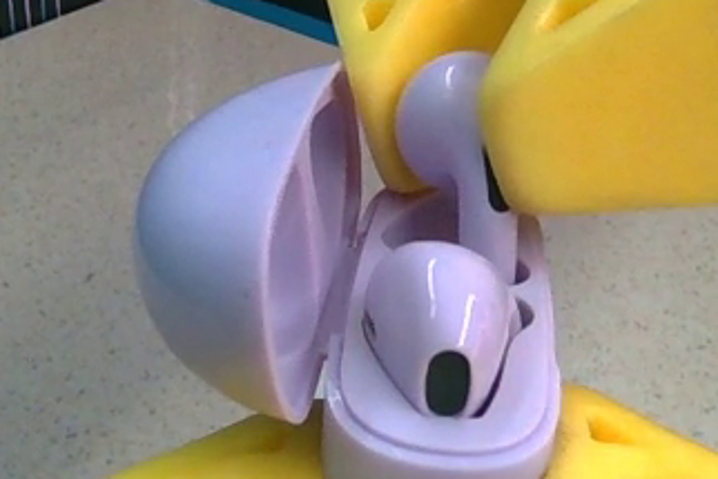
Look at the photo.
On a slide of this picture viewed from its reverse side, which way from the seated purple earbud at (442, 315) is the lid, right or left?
right
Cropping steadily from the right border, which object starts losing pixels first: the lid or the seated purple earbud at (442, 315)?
the seated purple earbud
